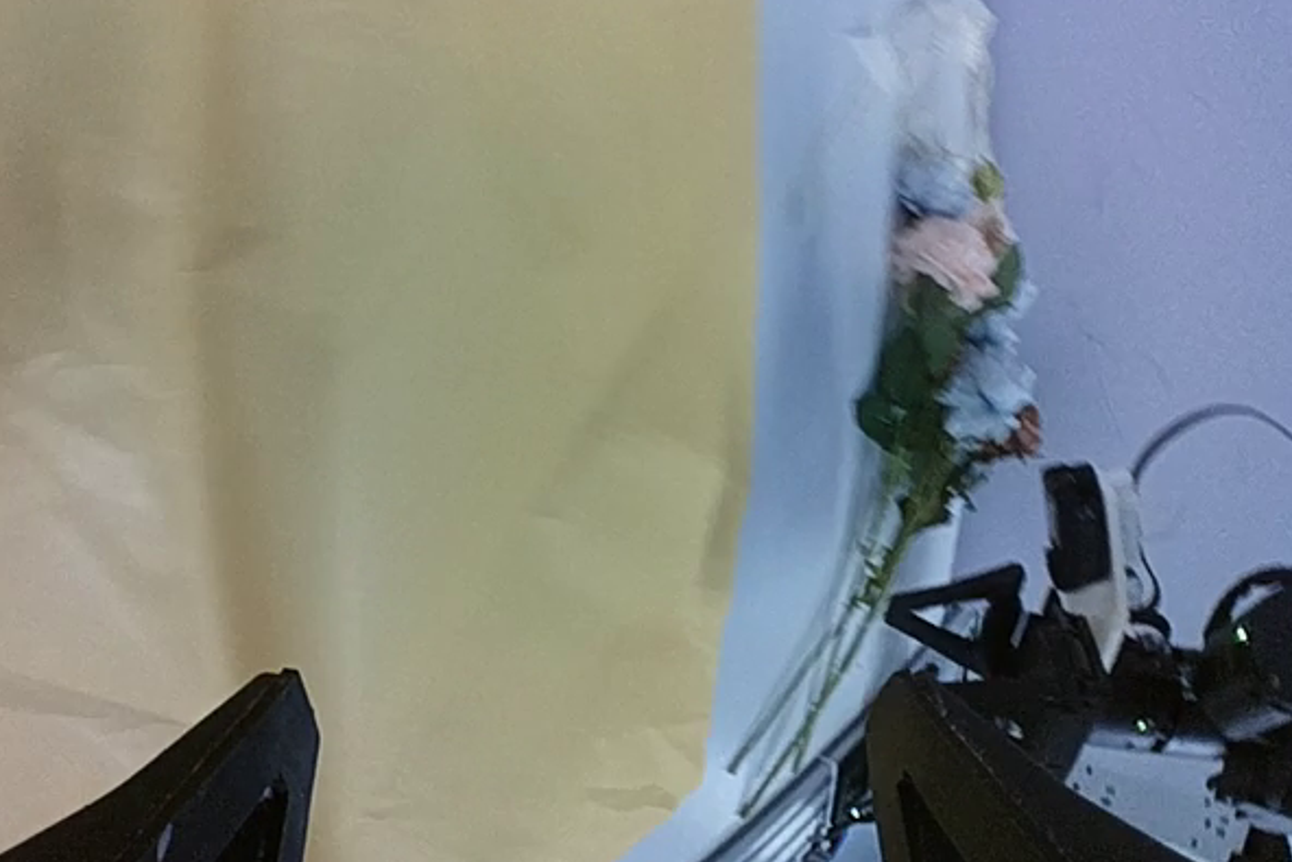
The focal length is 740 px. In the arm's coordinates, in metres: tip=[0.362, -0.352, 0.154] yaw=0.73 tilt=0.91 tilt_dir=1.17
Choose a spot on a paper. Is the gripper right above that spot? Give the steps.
Paper: at (337, 354)
Where the gripper would land: (214, 489)
Offset right in the picture ≈ 0.043 m
Offset up in the picture ≈ 0.036 m
Picture right, in the arm's axes = (cos(yaw), sin(yaw)) = (cos(0.73), sin(0.73)) = (0.745, 0.667)
Picture up, in the arm's axes = (-sin(yaw), cos(yaw)) = (-0.667, 0.745)
Move = offset right · picture right + offset up · picture up = 0.043 · (0.745, 0.667) + 0.036 · (-0.667, 0.745) = (0.008, 0.056) m
Goal = tip + move = (0.362, -0.352) + (0.008, 0.056) = (0.370, -0.296) m
Distance to move = √(0.008² + 0.056²) = 0.057 m
Lined up (within 0.02 m)? 0.057 ≥ 0.02, so no
